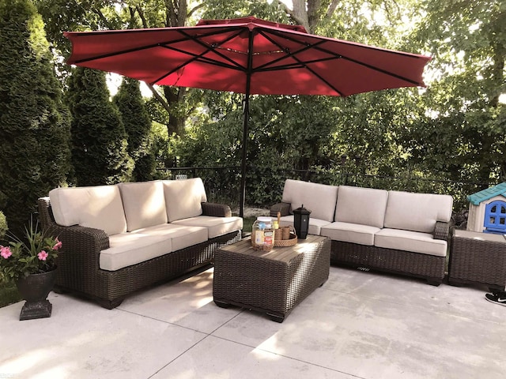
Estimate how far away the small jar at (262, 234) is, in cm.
327.3
